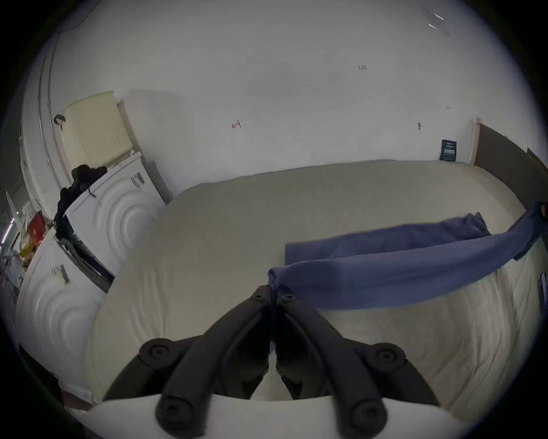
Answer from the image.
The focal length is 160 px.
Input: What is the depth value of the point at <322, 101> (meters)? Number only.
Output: 0.578
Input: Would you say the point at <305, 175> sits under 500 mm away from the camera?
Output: no
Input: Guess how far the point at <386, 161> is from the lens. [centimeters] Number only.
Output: 64.4
